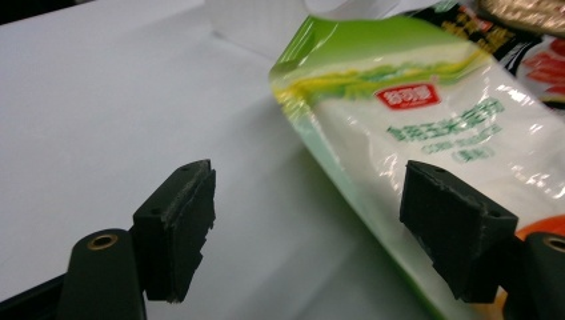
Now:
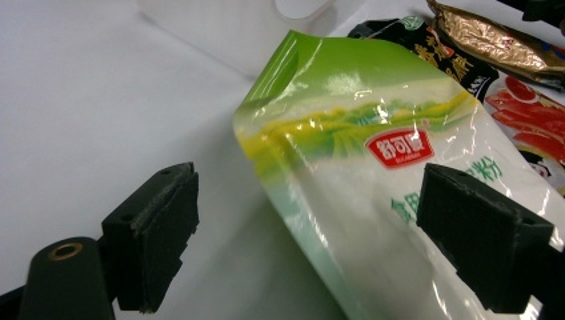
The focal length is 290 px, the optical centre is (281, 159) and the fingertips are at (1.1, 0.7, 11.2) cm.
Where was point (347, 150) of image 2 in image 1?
[356, 96]
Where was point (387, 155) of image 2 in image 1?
[393, 101]
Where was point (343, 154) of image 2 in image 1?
[352, 98]
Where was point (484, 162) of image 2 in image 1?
[487, 102]
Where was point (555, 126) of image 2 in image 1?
out of view
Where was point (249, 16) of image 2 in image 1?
[288, 16]
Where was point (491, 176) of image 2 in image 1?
[491, 112]
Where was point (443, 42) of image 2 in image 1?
[481, 17]
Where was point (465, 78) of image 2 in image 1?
[504, 46]
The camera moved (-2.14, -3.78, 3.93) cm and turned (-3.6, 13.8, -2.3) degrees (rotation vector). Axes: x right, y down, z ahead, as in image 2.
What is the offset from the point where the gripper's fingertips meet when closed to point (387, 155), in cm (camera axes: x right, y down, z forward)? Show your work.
Same point in image 1: (393, 101)
Lens distortion: small
With the camera's turn undone = (393, 101) rotated by (3.6, -13.8, 2.3) degrees = (322, 89)
Shift in y = 89 - 155 = -66 px
Pixels from centre = 89 - 159 = -70 px
Depth = (focal length * move down - pixels from centre * move ahead) / shift = (290 * (-3.78) - (-70) * 3.93) / (-66) = (-1096.2 - (-275.1)) / (-66) = -821.1 / (-66) = 12.4 cm
Right of the camera = (x - centre x) * depth / focal length = (387 - 281) * 12.4 / 290 = 4.5 cm
Down from the camera = (y - centre y) * depth / focal length = (155 - 159) * 12.4 / 290 = -0.2 cm
From the fingertips = (right, down, depth) - fingertips = (4.5, -0.2, 12.4) - (1.1, 0.7, 11.2) = (3.4, -0.9, 1.2) cm
Would the fingertips close on that exact spot? maybe
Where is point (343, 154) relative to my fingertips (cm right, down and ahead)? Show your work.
Same point in image 1: (352, 98)
Lens distortion: small
With the camera's turn undone = (352, 98) rotated by (3.6, -13.8, 2.3) degrees = (284, 82)
Shift in y = 82 - 154 = -72 px
Pixels from centre = 82 - 159 = -77 px
Depth = (focal length * move down - pixels from centre * move ahead) / shift = (290 * (-3.78) - (-77) * 3.93) / (-72) = (-1096.2 - (-302.61)) / (-72) = -793.59 / (-72) = 11.0 cm
Right of the camera = (x - centre x) * depth / focal length = (343 - 281) * 11.0 / 290 = 2.4 cm
Down from the camera = (y - centre y) * depth / focal length = (154 - 159) * 11.0 / 290 = -0.2 cm
From the fingertips = (right, down, depth) - fingertips = (2.4, -0.2, 11.0) - (1.1, 0.7, 11.2) = (1.3, -0.9, -0.2) cm
Would the fingertips close on that exact spot? yes
